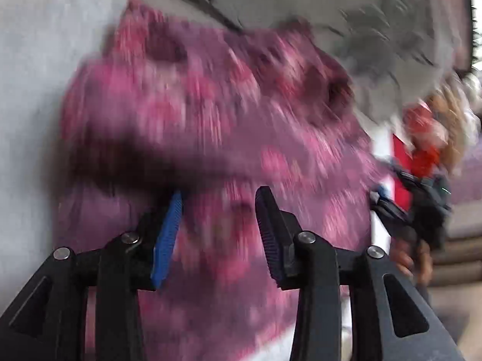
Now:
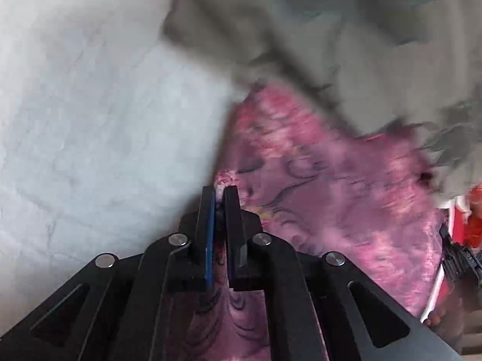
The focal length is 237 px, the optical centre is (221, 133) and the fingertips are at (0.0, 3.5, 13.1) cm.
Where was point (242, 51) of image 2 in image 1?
out of view
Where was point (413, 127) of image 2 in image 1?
[310, 25]
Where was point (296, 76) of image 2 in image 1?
out of view
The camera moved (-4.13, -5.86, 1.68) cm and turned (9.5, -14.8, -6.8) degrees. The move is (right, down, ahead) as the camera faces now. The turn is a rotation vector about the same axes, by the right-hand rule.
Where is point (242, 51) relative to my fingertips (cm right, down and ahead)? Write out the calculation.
Same point in image 1: out of view, so can't triangulate
Depth by eye ~ 13.9 cm
Right of the camera ~ 1.3 cm
Down from the camera ~ -5.0 cm
Offset = (right, down, depth) - fingertips = (1.3, -5.0, 13.9) - (0.0, 3.5, 13.1) = (1.3, -8.5, 0.8) cm
Would closing now pinch that exact spot? no
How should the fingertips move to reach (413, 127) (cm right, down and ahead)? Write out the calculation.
Same point in image 1: (310, 25)
Lens distortion: too large to triangulate
Depth by eye ~ 17.0 cm
Right of the camera ~ 18.2 cm
Down from the camera ~ -0.6 cm
Offset = (right, down, depth) - fingertips = (18.2, -0.6, 17.0) - (0.0, 3.5, 13.1) = (18.2, -4.1, 3.9) cm
Would closing now pinch that exact spot? no
